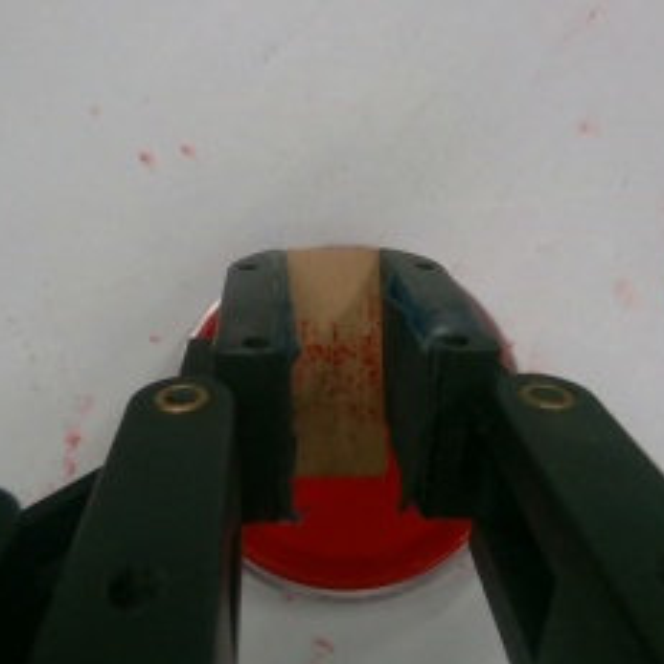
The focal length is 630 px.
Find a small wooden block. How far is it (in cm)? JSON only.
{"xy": [337, 423], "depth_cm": 10.4}
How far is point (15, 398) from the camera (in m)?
0.161
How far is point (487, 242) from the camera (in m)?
0.161
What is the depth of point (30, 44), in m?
0.191
